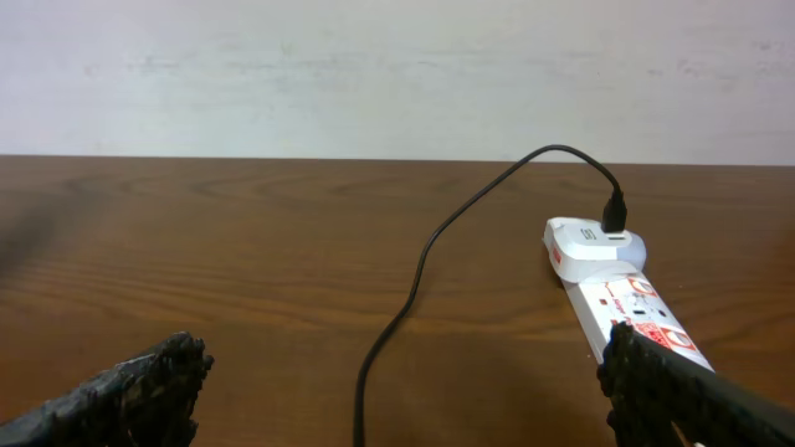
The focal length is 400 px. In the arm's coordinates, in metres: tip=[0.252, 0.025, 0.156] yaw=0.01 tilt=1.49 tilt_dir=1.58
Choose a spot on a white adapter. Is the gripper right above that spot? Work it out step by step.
White adapter: pixel (598, 260)
Spot straight below the gripper: below the picture
Offset right in the picture ~ 0.157 m
Offset up in the picture ~ 0.198 m
Picture right, in the arm's axes = (cos(yaw), sin(yaw)) = (cos(0.01), sin(0.01)) = (1.000, 0.010)
Picture up, in the arm's axes = (-sin(yaw), cos(yaw)) = (-0.010, 1.000)
Move = offset right * picture right + offset up * picture up = 0.157 * (1.000, 0.010) + 0.198 * (-0.010, 1.000) = (0.155, 0.200) m
New position = tip + move = (0.252, 0.025) + (0.155, 0.200) = (0.407, 0.225) m
Length of the move = sqrt(0.155**2 + 0.200**2) = 0.253 m
Lined up (within 0.02 m)? 0.253 >= 0.02, so no
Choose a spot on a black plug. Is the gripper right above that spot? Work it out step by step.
Black plug: pixel (614, 216)
Spot straight below the gripper: below the picture
Offset right in the picture ~ 0.174 m
Offset up in the picture ~ 0.220 m
Picture right, in the arm's axes = (cos(yaw), sin(yaw)) = (cos(0.01), sin(0.01)) = (1.000, 0.010)
Picture up, in the arm's axes = (-sin(yaw), cos(yaw)) = (-0.010, 1.000)
Move = offset right * picture right + offset up * picture up = 0.174 * (1.000, 0.010) + 0.220 * (-0.010, 1.000) = (0.172, 0.222) m
New position = tip + move = (0.252, 0.025) + (0.172, 0.222) = (0.424, 0.247) m
Length of the move = sqrt(0.172**2 + 0.222**2) = 0.281 m
Lined up (within 0.02 m)? 0.281 >= 0.02, so no
